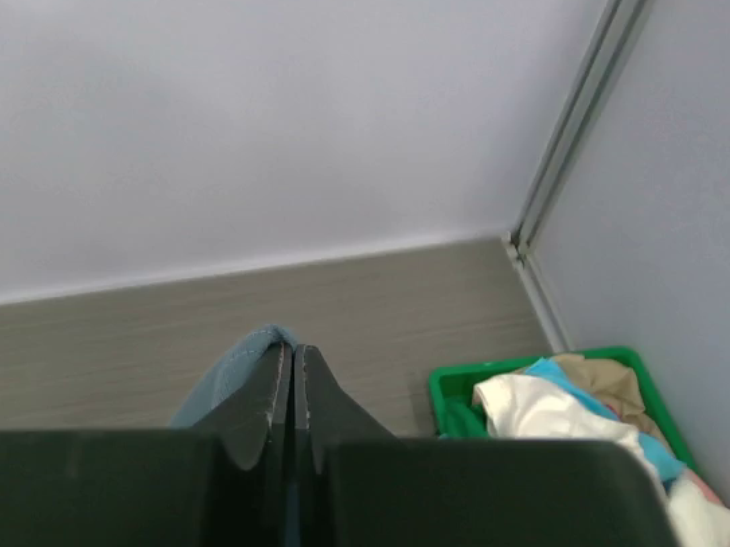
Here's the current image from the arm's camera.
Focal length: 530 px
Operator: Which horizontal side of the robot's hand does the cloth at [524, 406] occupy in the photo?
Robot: Right
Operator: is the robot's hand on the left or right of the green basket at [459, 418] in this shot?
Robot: Left
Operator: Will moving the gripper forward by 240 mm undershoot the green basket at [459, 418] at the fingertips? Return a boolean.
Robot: False
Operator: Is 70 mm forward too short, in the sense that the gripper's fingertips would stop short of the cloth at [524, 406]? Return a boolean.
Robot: True
